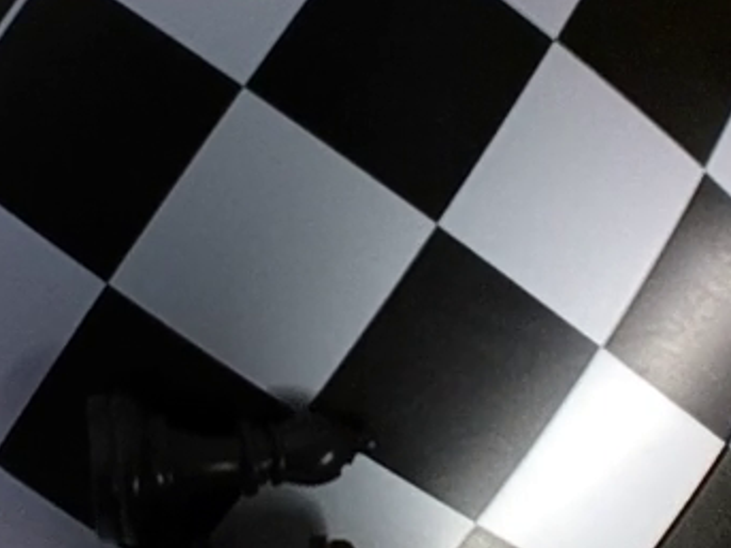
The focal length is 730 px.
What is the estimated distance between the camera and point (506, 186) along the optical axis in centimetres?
9.9

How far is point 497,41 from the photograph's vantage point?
96mm

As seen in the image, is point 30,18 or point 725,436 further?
point 725,436

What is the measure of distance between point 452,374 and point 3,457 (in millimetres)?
64

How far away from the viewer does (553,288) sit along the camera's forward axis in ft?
0.333

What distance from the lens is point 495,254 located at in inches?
3.91

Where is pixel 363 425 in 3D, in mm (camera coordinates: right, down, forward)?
(0, 21, 99)

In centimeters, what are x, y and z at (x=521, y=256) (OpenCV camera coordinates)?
(2.2, -0.2, 10.0)

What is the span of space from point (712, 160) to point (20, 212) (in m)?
0.102

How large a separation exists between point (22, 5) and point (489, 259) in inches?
2.85

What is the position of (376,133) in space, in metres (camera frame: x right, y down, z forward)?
(0.002, -0.018, 0.095)

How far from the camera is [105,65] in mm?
88

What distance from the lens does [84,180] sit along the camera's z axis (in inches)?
3.50

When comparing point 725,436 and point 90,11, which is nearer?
point 90,11

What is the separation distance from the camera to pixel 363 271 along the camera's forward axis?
0.096 m

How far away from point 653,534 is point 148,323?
0.086m

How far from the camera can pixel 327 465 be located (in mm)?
93

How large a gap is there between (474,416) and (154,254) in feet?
0.162

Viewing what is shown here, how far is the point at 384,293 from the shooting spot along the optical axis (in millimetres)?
97

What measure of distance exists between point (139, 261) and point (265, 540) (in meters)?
0.043
